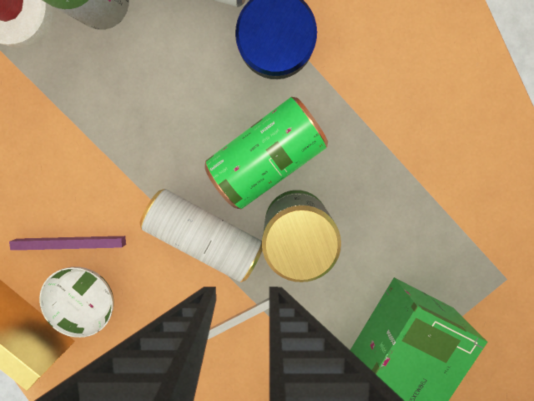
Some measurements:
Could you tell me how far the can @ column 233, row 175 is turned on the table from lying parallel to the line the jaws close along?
Approx. 36°
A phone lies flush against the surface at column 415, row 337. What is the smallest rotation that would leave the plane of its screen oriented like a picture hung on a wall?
Approx. 90°
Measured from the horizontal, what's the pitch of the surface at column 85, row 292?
Approx. 0°
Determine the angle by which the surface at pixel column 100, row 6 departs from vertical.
Approx. 0°
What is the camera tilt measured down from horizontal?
Approx. 80°
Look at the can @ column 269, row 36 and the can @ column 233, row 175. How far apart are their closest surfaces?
Approx. 23 mm
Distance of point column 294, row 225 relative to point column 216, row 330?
Approx. 209 mm
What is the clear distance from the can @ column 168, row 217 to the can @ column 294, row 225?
Approx. 7 mm
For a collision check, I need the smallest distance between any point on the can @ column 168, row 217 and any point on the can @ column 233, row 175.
Approx. 22 mm
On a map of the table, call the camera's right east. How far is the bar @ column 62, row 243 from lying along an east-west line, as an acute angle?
Approx. 2°
